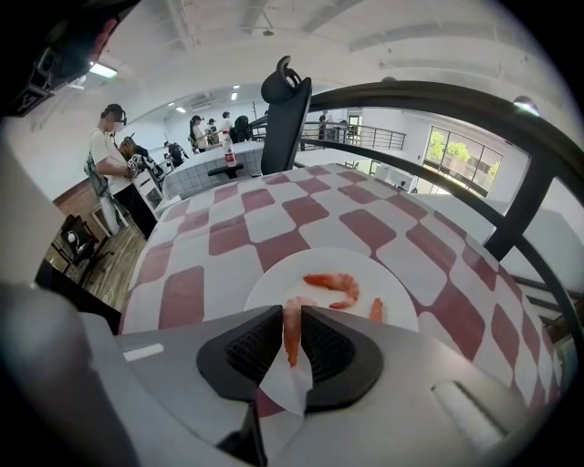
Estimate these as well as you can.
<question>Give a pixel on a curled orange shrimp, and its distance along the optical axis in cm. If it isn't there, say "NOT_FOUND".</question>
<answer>x=333, y=285, 12.9 centimetres</answer>
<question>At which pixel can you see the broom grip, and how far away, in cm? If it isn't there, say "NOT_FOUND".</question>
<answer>NOT_FOUND</answer>
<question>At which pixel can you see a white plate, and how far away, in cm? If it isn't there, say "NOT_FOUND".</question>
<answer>x=398, y=290, 10.8 centimetres</answer>
